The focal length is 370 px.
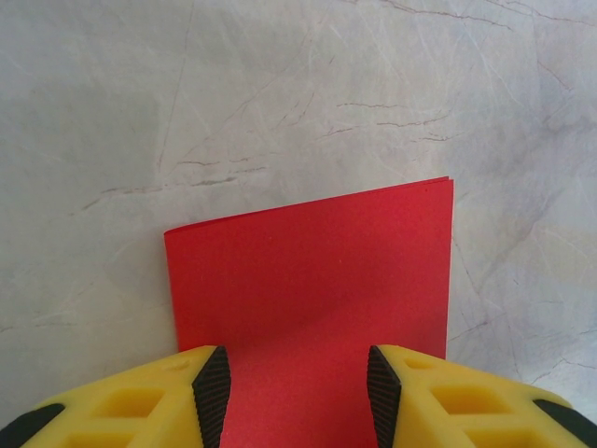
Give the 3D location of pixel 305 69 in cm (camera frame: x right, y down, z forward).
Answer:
(0.3, -3.8, 9.0)

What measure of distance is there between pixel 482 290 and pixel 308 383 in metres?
0.082

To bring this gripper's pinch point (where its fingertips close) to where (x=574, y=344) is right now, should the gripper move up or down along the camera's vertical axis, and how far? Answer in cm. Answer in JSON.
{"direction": "down", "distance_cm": 2.9}

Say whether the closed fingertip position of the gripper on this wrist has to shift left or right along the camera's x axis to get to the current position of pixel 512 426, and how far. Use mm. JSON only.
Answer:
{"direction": "right", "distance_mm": 33}

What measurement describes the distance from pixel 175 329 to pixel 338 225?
0.164ft

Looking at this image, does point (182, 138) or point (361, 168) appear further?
point (361, 168)

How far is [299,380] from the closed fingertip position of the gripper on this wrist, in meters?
0.018

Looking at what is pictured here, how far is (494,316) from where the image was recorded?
0.498 ft

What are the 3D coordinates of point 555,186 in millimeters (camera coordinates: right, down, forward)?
(113, -17, 156)

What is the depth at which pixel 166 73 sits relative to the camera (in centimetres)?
7.5

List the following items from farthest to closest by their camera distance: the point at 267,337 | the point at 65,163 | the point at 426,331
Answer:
the point at 426,331, the point at 267,337, the point at 65,163

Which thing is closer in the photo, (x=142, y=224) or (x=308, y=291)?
(x=142, y=224)

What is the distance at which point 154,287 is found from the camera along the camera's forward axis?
82 millimetres

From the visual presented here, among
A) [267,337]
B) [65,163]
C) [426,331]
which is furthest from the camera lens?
[426,331]

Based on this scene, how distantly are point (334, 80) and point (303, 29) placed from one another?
0.014 m

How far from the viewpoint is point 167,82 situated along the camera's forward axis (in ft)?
0.247

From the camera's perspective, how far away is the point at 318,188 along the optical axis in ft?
0.321

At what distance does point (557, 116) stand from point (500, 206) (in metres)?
0.047

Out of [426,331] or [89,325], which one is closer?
[89,325]

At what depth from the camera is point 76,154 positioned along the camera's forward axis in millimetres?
70

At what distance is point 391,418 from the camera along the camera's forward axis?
0.075m

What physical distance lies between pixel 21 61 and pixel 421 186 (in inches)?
4.08

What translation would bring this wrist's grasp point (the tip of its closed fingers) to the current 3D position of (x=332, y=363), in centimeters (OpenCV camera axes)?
(1.1, 0.7, 1.9)

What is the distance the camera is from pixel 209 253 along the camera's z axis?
86 mm

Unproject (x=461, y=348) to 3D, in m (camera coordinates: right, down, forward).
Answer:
(0.067, 0.049, 0.144)

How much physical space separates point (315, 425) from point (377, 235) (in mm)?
62

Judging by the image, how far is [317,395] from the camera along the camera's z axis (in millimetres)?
112
